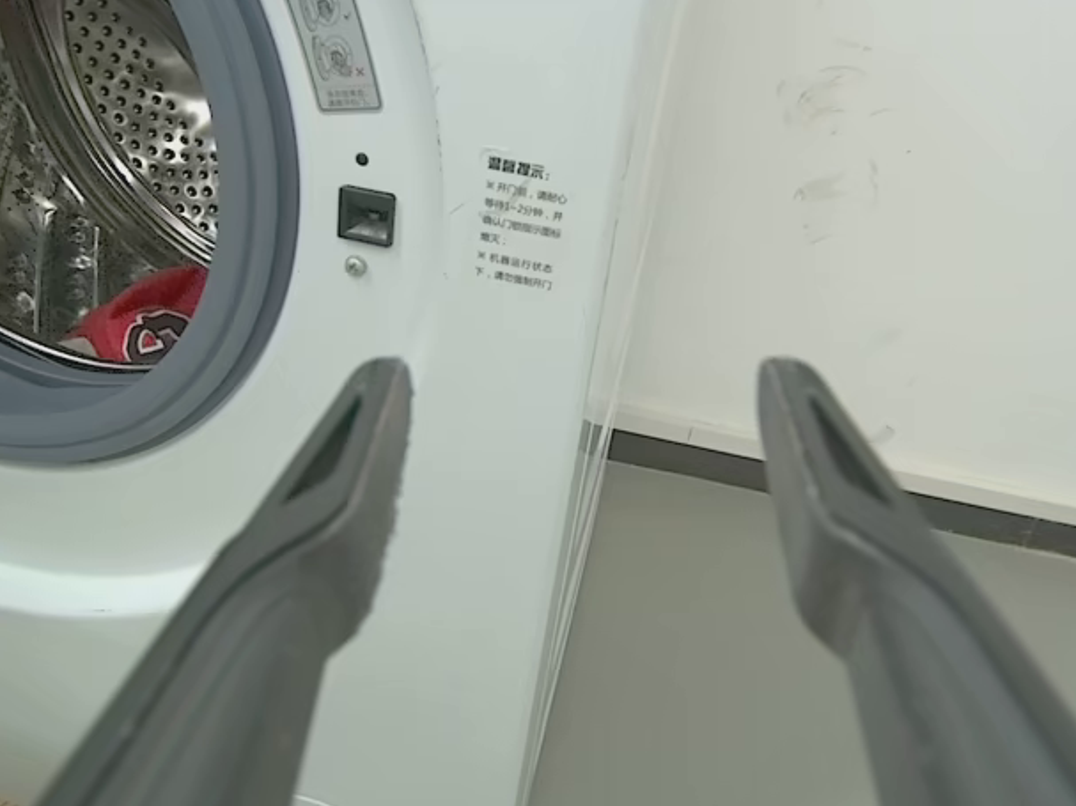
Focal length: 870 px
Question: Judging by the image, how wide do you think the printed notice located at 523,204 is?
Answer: 3.1 cm.

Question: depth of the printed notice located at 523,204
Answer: 30.9 cm.

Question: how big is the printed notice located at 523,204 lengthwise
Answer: 4.7 cm.

